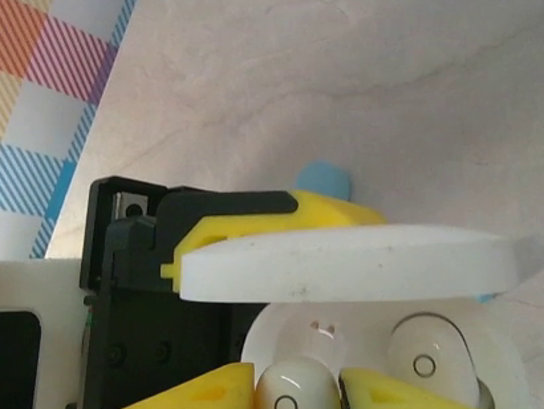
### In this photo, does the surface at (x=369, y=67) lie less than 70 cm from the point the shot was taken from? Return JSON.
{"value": true}

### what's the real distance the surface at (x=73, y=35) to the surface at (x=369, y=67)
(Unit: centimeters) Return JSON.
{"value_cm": 46.0}

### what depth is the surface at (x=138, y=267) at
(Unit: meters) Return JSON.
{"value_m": 0.139}

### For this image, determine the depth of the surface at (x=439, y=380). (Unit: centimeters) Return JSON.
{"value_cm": 9.4}

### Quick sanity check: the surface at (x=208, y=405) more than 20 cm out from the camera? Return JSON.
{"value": false}

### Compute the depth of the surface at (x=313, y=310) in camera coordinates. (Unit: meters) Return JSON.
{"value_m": 0.111}

